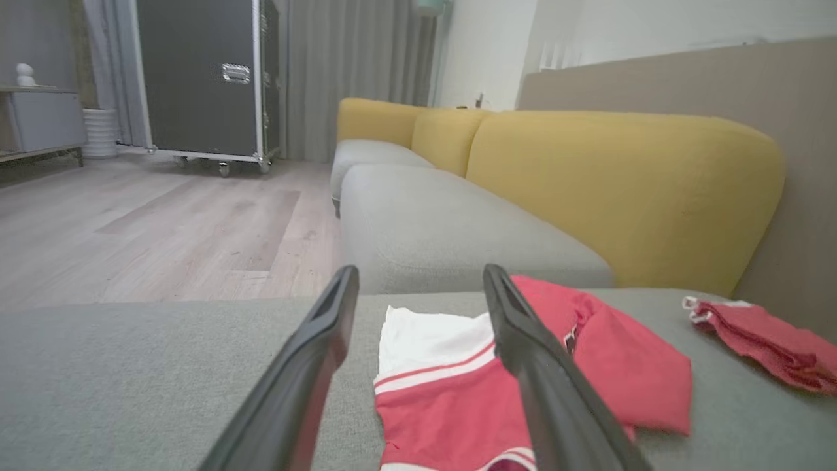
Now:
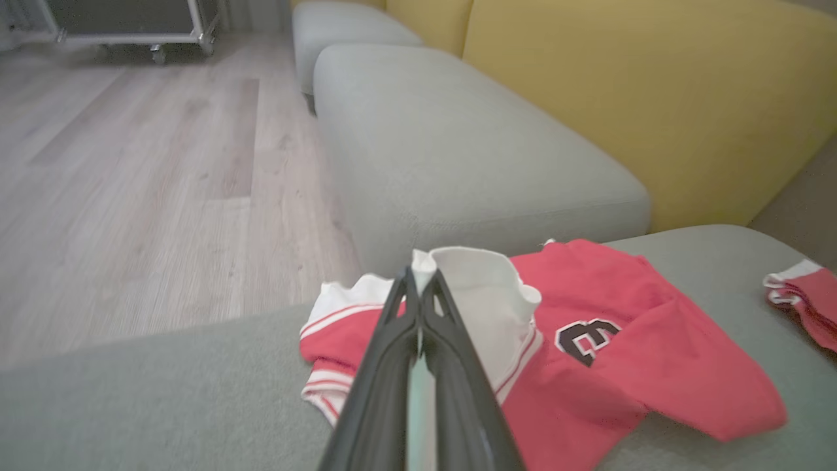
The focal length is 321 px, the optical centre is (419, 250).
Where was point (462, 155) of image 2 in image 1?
[439, 225]
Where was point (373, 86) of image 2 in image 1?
[381, 185]
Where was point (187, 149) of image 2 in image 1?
[227, 233]
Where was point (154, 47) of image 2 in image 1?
[223, 162]
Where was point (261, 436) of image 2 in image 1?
[214, 340]
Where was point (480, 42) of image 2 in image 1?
[478, 165]
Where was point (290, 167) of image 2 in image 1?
[308, 252]
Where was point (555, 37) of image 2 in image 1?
[531, 157]
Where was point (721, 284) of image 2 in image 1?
[651, 313]
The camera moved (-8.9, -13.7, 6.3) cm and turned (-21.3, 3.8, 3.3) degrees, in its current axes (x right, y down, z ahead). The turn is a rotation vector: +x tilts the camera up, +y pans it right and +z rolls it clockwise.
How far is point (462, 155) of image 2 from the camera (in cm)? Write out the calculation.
Match in image 1: (439, 225)
Lens distortion: small
Without the rotation = (439, 225) rotated by (21.3, -3.8, -3.3) degrees = (413, 95)
Shift in y = 95 − 155 = -60 px
Pixels from centre = 95 − 250 = -155 px
Depth = (focal length × move down − pixels from centre × move ahead) / shift = (321 × (-13.7) − (-155) × 6.3) / (-60) = (-4397.7 − (-976.5)) / (-60) = -3421.2 / (-60) = 57.0 cm
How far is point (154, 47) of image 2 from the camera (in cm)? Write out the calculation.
Match in image 1: (223, 162)
Lens distortion: too large to triangulate
Estimated depth ≈ 170.5 cm
